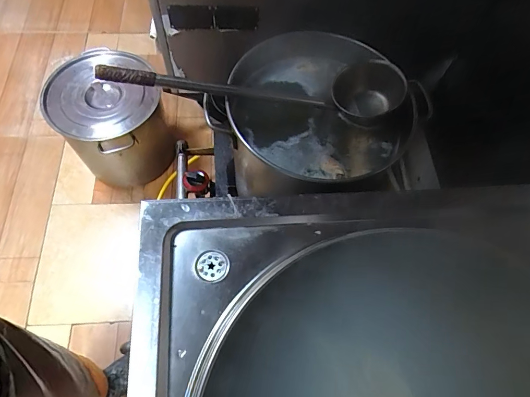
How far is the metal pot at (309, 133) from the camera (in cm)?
76.1
